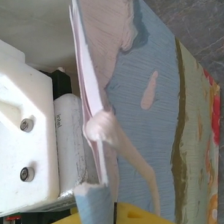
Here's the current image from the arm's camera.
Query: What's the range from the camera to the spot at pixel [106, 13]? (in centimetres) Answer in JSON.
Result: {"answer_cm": 9.9}
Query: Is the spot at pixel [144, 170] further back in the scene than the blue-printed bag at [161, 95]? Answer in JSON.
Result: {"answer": false}
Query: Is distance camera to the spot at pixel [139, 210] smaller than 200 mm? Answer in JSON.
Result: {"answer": true}
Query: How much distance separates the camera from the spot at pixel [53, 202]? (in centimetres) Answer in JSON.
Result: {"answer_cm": 8.6}
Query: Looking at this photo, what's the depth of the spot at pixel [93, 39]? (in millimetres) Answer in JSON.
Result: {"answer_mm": 92}
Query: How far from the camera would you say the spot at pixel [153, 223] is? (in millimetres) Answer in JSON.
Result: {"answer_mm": 71}
